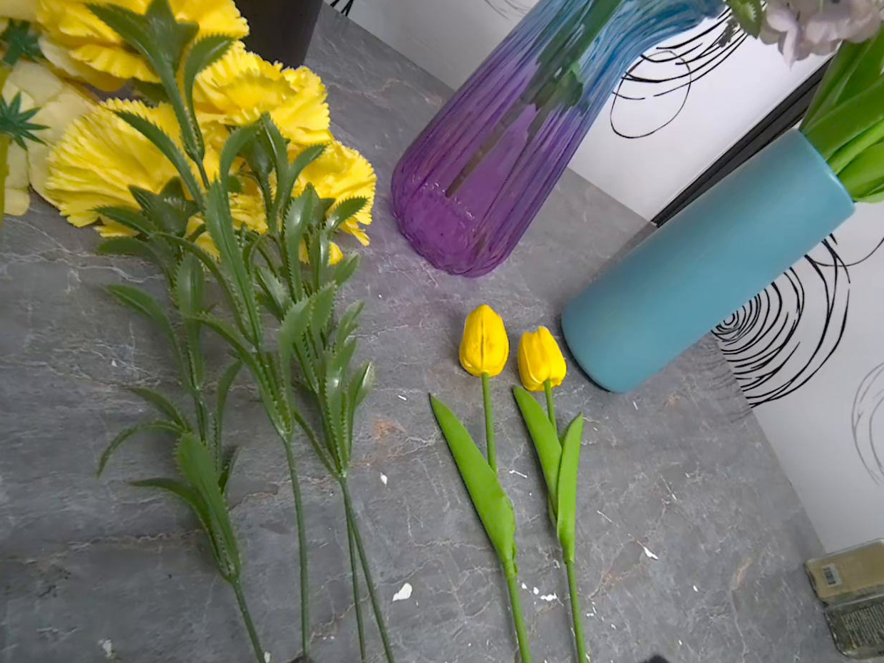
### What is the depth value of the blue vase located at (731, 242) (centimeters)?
Roughly 34.4 centimeters.

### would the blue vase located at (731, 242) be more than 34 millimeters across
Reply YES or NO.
YES

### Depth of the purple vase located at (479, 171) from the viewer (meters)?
It's roughly 0.320 meters from the lens.

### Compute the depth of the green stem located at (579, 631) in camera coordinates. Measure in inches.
10.9 inches or so.

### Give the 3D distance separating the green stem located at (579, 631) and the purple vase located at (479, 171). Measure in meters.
I'd say 0.279 meters.

